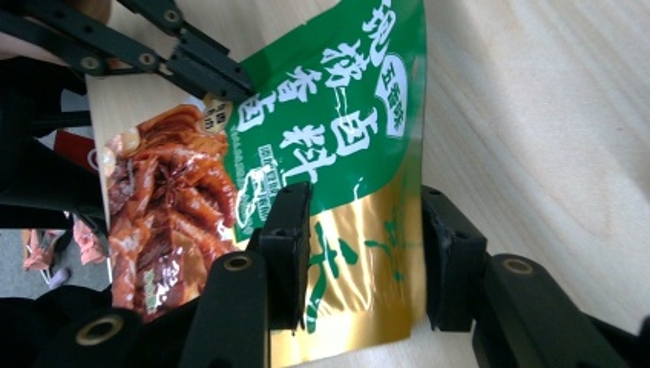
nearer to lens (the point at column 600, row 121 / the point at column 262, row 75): point at column 600, row 121
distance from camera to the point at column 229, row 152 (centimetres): 17.6
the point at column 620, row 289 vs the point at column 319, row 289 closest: point at column 620, row 289
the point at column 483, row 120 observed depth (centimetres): 13.8
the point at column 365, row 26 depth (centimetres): 15.9
